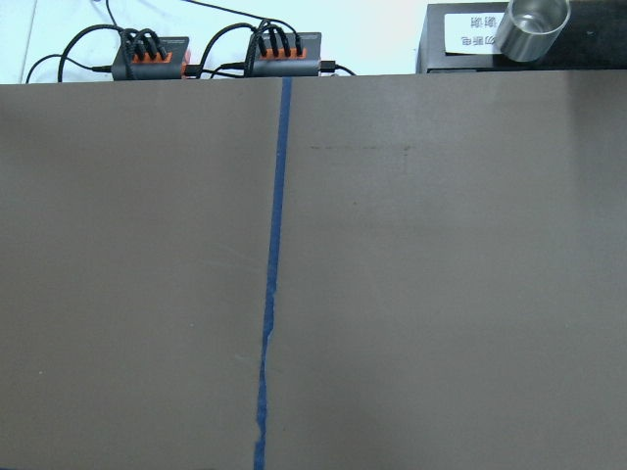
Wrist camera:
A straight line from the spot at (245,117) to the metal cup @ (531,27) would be 29.8 cm long.
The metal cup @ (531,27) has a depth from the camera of 44.6 cm.
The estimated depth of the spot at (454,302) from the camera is 41.1 cm.
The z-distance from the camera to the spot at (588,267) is 40.4 cm.
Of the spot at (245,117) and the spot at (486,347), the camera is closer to the spot at (486,347).
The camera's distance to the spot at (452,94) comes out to 44.7 cm.
